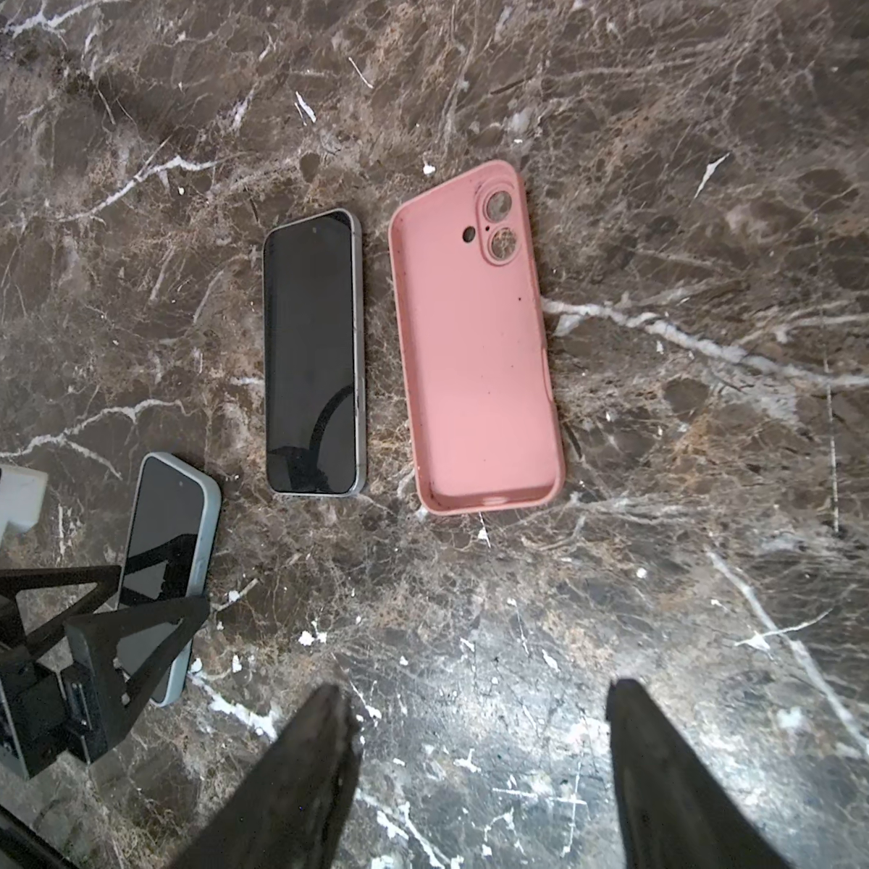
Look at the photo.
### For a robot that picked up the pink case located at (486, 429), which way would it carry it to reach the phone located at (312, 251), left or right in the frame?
Left

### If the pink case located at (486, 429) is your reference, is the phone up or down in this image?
Up

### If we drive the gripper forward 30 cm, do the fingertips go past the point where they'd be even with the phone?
Yes

